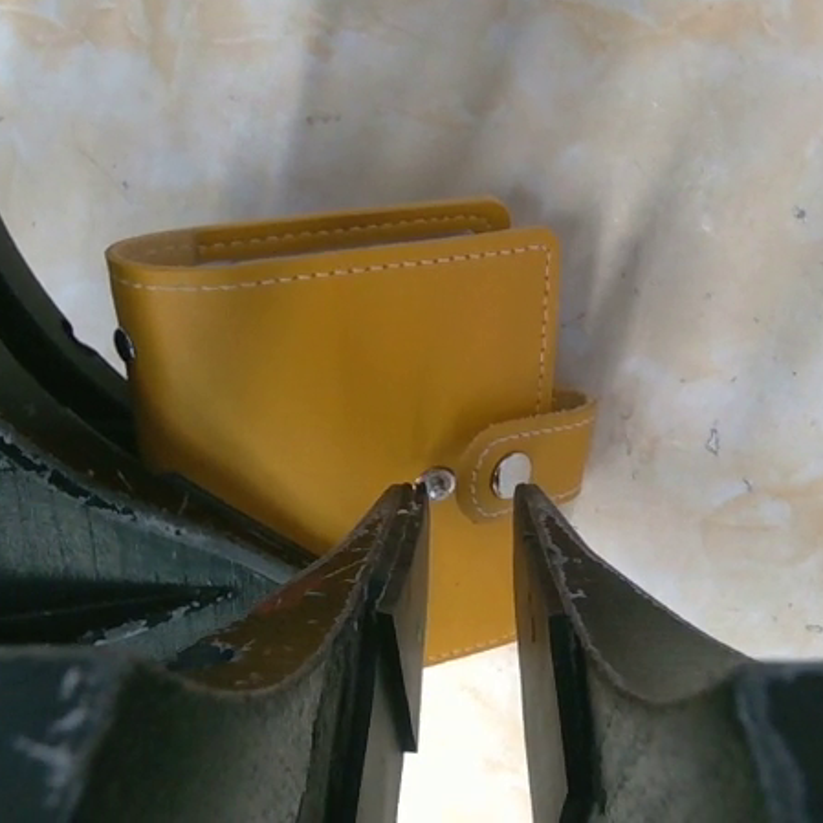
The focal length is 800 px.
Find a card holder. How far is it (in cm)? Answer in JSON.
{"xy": [341, 360], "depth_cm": 13.6}
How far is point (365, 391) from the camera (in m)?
0.140
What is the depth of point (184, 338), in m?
0.126
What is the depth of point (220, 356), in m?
0.129
